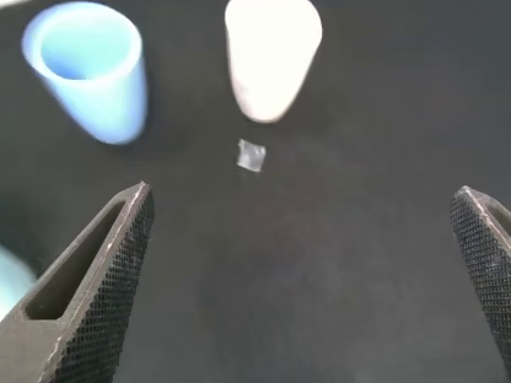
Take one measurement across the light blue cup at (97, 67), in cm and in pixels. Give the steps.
Physical size ≈ 8.1 cm
Opposite edges: (58, 99), (139, 34)
Apparent size = √((139 - 58)² + (99 - 34)²) = 104 px
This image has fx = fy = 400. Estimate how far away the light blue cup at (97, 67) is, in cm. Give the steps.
Distance = focal length × physical size / apparent size = 400 × 8.1 / 104 = 31.2 cm
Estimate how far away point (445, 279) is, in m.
0.364
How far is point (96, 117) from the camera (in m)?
0.327
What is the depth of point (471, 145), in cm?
42.3
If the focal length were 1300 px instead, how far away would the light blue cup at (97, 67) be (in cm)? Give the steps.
Distance = focal length × physical size / apparent size = 1300 × 8.1 / 104 = 101.2 cm
